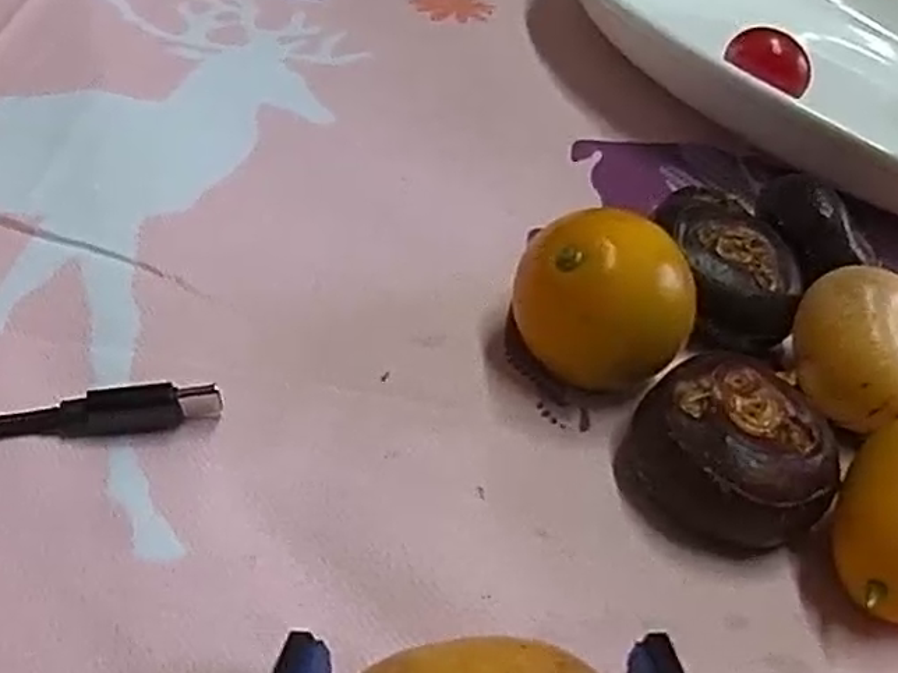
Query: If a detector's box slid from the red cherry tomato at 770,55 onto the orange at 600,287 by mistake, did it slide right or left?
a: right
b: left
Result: b
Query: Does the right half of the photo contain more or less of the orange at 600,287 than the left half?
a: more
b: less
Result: a
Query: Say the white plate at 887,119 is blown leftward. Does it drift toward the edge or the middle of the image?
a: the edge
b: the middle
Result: b
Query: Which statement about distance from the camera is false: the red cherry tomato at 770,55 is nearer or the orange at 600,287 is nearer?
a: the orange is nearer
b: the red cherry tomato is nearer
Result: b
